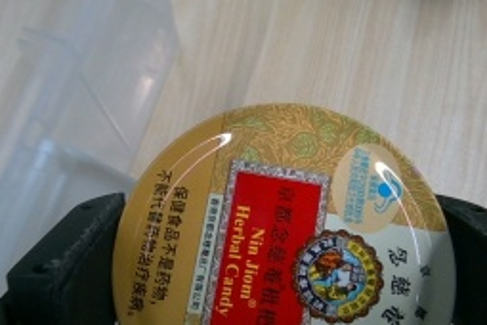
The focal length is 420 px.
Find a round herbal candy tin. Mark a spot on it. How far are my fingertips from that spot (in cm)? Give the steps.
Where the fingertips would meet: pixel (274, 220), depth: about 11.4 cm
Round herbal candy tin: pixel (285, 266), depth: about 7.8 cm
Ahead = object depth - fingertip depth = 7.8 - 11.4 = -3.6 cm
Right of the fingertips: about -0.1 cm
Down from the fingertips: about 0.6 cm
Straight-line distance = sqrt(ahead^2 + right^2 + down^2) = sqrt((-3.6)^2 + (-0.1)^2 + 0.6^2) = 3.7 cm
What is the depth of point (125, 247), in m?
0.082
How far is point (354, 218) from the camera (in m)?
0.079
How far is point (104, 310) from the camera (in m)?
0.081
